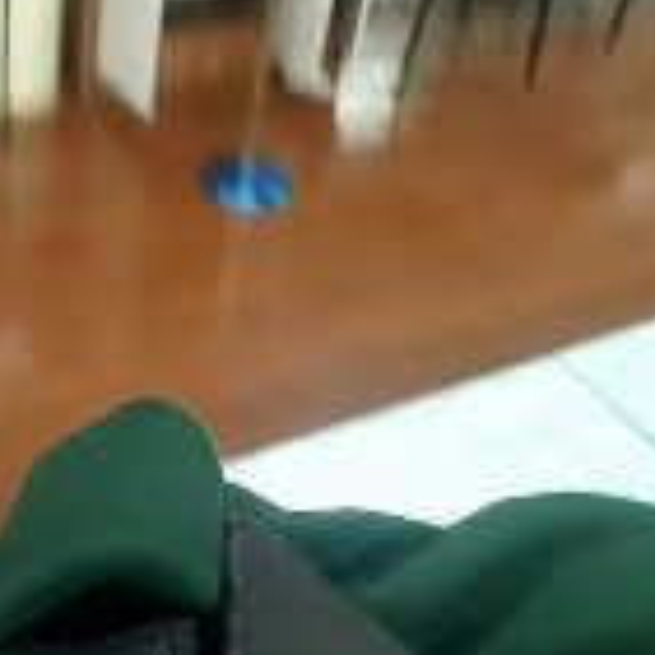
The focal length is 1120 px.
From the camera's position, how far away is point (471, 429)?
1.08m

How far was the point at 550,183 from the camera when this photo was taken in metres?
1.42

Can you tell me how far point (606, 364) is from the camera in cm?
122.9

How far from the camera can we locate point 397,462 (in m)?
1.02

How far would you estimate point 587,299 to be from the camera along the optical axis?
4.090 feet

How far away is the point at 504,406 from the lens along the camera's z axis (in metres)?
1.11

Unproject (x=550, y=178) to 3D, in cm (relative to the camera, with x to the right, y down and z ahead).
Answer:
(27.6, -18.5, 143.0)

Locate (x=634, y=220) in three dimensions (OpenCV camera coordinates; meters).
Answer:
(0.369, -0.129, 1.399)

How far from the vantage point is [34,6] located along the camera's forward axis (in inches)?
51.52

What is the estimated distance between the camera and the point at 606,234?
4.452ft

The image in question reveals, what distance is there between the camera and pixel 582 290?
1.25m
